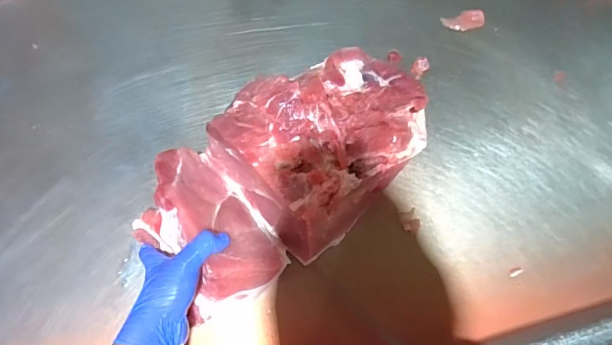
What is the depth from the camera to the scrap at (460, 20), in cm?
67.6
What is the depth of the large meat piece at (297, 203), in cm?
51.5
